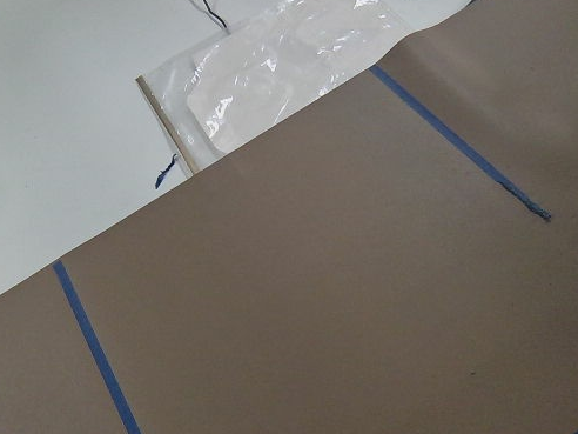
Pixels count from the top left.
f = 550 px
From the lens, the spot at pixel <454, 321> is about 46 centimetres away.
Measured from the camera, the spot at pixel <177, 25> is 87 centimetres away.
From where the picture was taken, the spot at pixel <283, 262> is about 52 centimetres away.
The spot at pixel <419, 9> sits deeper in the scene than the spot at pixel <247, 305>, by 31 centimetres.
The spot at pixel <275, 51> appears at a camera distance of 81 centimetres.
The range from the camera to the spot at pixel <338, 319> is 48 centimetres.
